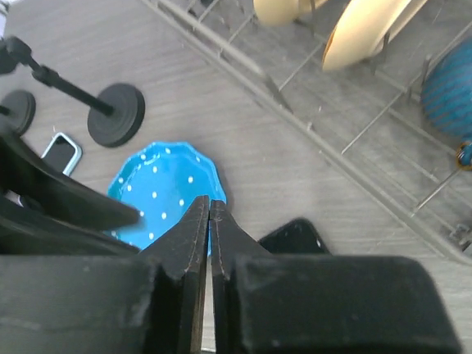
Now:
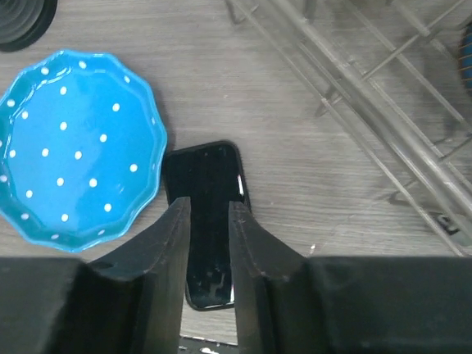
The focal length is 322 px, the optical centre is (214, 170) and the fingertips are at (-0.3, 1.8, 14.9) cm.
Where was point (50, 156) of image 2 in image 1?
[145, 216]
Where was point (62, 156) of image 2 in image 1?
[153, 217]
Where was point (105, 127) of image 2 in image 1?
[182, 194]
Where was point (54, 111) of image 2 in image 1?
[148, 184]
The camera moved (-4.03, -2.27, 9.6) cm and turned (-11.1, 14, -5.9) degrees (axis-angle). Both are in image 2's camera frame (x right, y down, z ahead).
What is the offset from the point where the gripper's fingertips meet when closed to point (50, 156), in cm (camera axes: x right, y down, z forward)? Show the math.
Match in image 1: (145, 216)
Lens distortion: small
Corrected for the turn = (145, 216) rotated by (11.1, -14, 5.9) degrees = (55, 142)
Shift in y = 142 - 156 = -14 px
Pixels from centre = 142 - 170 = -28 px
Depth = (focal length * move down - pixels from centre * move ahead) / shift = (322 * (-2.27) - (-28) * 9.6) / (-14) = (-730.94 - (-268.8)) / (-14) = -462.14 / (-14) = 33.0 cm
Right of the camera: about -17.0 cm
Down from the camera: about -1.5 cm
From the fingertips = (right, down, depth) - fingertips = (-17.0, -1.5, 33.0) - (-0.3, 1.8, 14.9) = (-16.7, -3.3, 18.1) cm
Between the fingers? no
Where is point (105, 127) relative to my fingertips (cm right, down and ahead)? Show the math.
Match in image 1: (182, 194)
Lens distortion: small
Corrected for the turn = (182, 194) rotated by (11.1, -14, 5.9) degrees = (99, 123)
Shift in x = 99 - 105 = -6 px, too small to triangulate
Estimated depth: about 32.0 cm
Right of the camera = (x - centre x) * depth / focal length = (105 - 214) * 32.0 / 322 = -10.8 cm
Down from the camera = (y - centre y) * depth / focal length = (127 - 170) * 32.0 / 322 = -4.3 cm
From the fingertips = (right, down, depth) - fingertips = (-10.8, -4.3, 32.0) - (-0.3, 1.8, 14.9) = (-10.5, -6.1, 17.1) cm
Between the fingers? no
